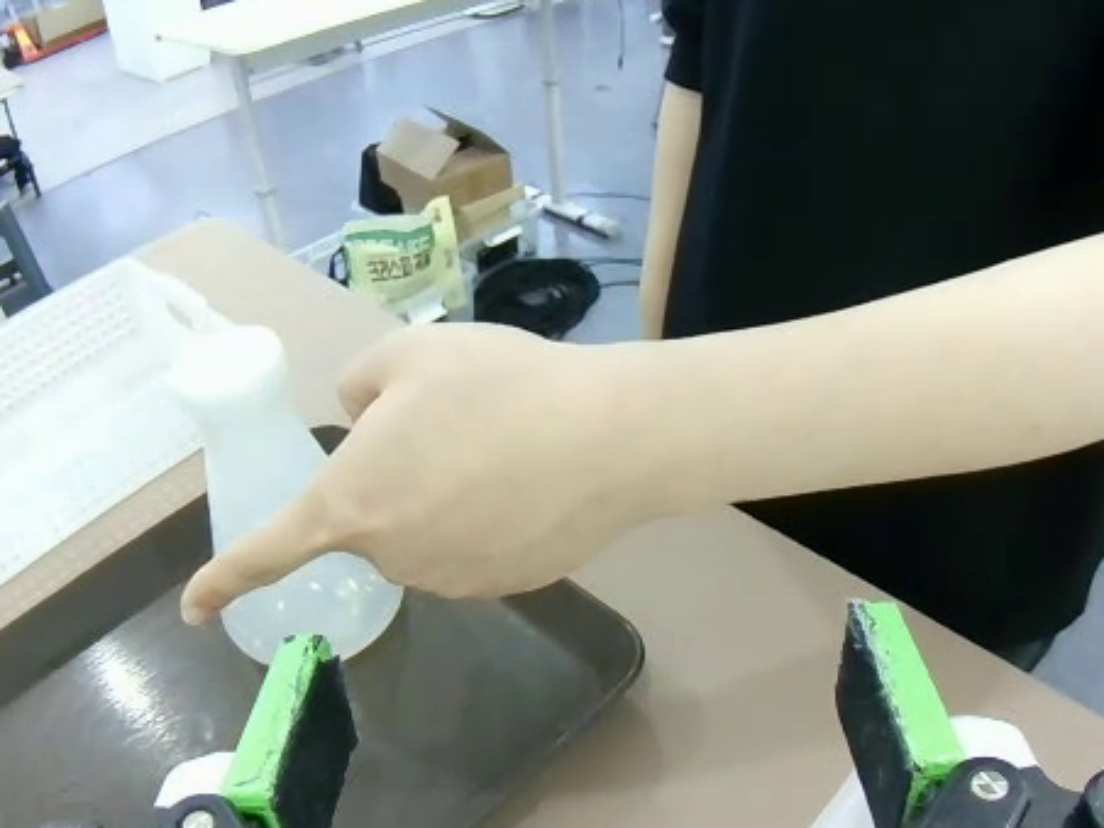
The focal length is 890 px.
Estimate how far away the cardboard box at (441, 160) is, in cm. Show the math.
Actual size ≈ 32.4 cm
Endpoints: (383, 175), (499, 146)
Size in the image = sqrt((499 - 383)^2 + (175 - 146)^2) = 120 px
Depth = focal length * actual size / size in the image = 890 * 32.4 / 120 = 240.3 cm
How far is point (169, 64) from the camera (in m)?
4.450
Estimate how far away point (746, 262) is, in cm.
47.7
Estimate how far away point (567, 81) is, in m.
3.840
